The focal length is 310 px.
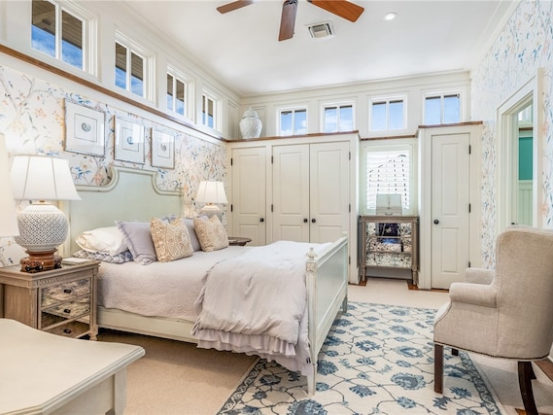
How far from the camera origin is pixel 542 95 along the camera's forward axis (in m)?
2.32

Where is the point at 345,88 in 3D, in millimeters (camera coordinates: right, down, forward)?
(1130, -1945, 5033)

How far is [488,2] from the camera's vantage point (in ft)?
9.85

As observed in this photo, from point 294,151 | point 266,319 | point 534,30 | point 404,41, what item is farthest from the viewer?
point 294,151

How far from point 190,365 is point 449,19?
4141mm

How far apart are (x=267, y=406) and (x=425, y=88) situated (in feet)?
15.7

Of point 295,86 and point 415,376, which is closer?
point 415,376

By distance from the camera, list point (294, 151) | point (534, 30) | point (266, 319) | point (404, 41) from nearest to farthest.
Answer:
point (266, 319) → point (534, 30) → point (404, 41) → point (294, 151)

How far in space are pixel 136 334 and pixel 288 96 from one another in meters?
4.29

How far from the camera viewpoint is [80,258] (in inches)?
94.5

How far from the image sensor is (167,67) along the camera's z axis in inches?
148

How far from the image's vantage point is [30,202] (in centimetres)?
229

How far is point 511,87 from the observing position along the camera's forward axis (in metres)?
2.94

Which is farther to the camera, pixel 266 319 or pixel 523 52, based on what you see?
pixel 523 52

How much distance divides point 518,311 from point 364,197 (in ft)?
11.6

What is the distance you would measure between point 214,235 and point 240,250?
32cm

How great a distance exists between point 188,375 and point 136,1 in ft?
11.0

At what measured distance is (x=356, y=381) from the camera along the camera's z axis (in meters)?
1.97

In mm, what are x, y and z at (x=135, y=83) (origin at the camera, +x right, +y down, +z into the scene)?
(-1566, -1381, 3394)

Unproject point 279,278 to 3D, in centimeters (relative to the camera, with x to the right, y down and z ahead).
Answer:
(2, 44, 190)

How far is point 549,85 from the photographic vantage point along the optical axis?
2.22 m

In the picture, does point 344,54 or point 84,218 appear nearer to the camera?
point 84,218

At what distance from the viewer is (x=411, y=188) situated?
16.0 ft
